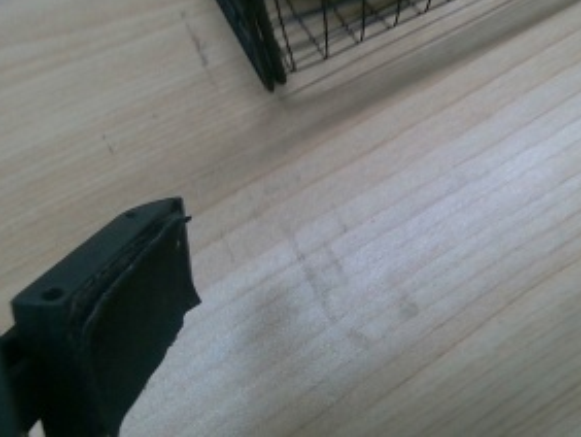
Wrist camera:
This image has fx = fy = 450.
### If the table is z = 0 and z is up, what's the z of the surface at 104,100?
0.0 cm.

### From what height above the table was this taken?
13.4 cm.

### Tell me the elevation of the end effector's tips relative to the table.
2.5 cm.

